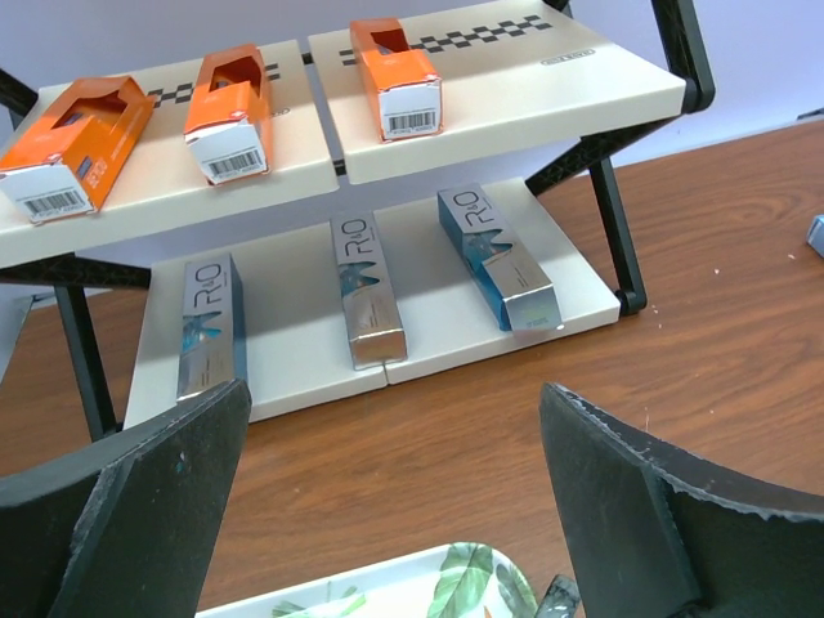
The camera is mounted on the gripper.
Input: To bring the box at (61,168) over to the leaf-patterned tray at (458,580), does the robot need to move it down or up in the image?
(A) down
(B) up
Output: A
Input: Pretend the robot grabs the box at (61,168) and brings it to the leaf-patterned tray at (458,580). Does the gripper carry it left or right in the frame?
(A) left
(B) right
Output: B
